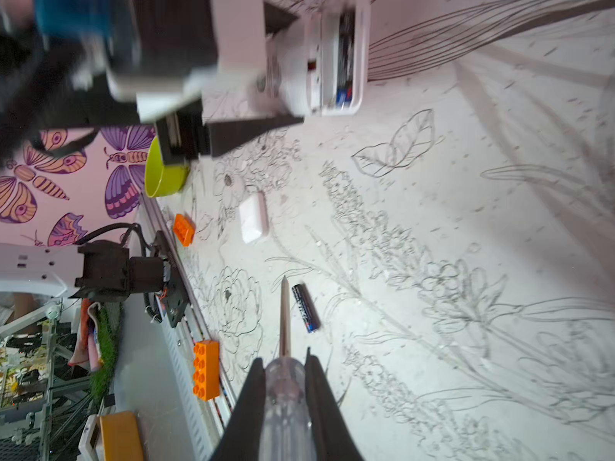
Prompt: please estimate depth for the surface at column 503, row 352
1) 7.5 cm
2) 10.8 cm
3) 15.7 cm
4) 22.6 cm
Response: 3

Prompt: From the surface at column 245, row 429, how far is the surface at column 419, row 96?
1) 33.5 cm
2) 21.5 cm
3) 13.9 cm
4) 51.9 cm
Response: 2

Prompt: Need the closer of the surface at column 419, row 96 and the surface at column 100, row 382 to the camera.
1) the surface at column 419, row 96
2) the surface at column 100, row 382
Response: 1

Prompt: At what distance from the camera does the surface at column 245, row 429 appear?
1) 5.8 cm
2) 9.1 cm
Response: 1

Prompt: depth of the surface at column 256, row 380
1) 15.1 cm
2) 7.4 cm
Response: 2

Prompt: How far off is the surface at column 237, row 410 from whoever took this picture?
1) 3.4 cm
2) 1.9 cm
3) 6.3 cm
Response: 3

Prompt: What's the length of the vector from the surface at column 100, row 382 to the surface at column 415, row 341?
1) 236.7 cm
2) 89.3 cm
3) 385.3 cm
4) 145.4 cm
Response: 2

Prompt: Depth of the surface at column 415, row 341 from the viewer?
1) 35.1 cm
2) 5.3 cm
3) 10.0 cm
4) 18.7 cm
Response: 4

